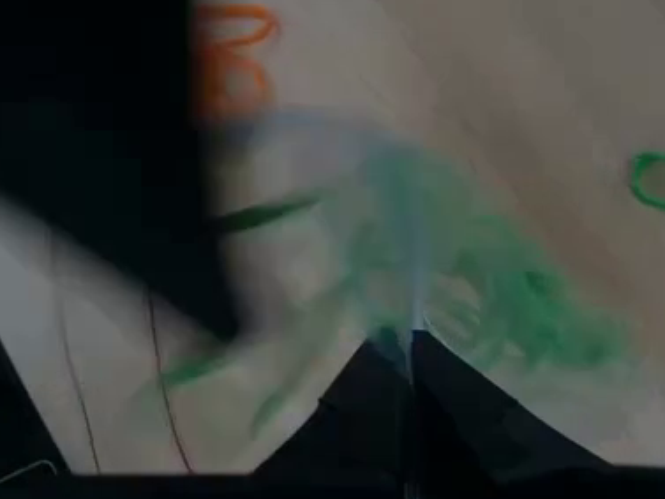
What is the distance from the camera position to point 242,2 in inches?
11.79

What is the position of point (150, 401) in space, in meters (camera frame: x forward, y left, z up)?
(0.347, 0.110, -0.092)

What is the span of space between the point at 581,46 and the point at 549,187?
0.197 ft

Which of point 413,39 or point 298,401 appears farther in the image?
point 298,401

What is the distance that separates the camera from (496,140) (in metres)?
0.256

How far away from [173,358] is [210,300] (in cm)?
24.7

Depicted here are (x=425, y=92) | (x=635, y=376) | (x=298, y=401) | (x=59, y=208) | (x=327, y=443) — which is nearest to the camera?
(x=327, y=443)

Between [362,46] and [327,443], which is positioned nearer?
[327,443]

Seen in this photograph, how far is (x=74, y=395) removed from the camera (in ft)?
1.217

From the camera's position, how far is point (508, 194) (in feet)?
0.839

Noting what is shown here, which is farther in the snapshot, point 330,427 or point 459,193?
point 459,193

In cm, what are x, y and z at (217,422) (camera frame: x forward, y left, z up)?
(32.8, 6.6, -9.9)

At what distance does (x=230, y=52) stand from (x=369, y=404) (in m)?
0.270

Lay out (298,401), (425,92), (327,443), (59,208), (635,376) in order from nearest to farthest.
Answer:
(327,443)
(59,208)
(635,376)
(425,92)
(298,401)

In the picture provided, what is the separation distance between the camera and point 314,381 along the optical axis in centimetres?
30.1

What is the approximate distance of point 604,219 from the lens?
0.241 meters

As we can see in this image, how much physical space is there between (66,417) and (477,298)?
0.280 meters

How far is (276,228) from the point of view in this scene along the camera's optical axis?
11.86 inches

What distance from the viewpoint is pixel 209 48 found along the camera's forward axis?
30.8 centimetres

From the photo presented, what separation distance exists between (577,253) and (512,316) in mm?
40

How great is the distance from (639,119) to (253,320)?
0.208 metres

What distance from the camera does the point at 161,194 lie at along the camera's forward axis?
9.5 centimetres

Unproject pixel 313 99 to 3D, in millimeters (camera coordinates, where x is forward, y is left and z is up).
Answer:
(289, 10, 75)
